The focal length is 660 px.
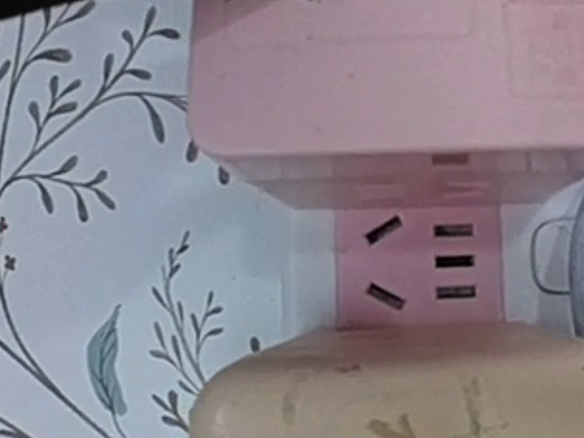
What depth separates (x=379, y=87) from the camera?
2.96 inches

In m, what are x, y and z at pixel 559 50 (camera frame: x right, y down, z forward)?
(0.031, -0.020, 0.071)

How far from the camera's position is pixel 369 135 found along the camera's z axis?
7.5 centimetres

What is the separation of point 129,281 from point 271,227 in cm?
4.1

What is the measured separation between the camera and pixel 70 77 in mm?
181

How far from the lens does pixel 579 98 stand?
71mm

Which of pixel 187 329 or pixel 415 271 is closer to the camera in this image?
pixel 415 271

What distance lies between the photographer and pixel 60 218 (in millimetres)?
177

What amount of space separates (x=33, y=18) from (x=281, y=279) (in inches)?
4.33

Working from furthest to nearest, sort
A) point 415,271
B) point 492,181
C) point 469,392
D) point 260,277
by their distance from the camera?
point 260,277, point 415,271, point 492,181, point 469,392

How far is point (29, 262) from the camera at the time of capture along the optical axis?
6.96 inches

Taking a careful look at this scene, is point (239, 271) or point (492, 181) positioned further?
point (239, 271)

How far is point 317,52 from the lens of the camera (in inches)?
3.02

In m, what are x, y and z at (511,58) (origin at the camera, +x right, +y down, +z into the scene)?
(0.026, -0.019, 0.072)

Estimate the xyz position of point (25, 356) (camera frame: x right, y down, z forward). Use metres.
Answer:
(-0.076, 0.038, 0.174)

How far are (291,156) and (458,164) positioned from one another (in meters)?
0.021

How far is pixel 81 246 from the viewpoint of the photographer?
0.573ft

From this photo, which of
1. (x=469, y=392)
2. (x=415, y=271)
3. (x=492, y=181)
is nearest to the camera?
(x=469, y=392)

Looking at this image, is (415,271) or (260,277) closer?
(415,271)

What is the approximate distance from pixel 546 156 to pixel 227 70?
1.60 inches

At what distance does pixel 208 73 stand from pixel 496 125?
3.5cm

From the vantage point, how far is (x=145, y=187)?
0.569 ft

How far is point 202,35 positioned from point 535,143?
0.042 m
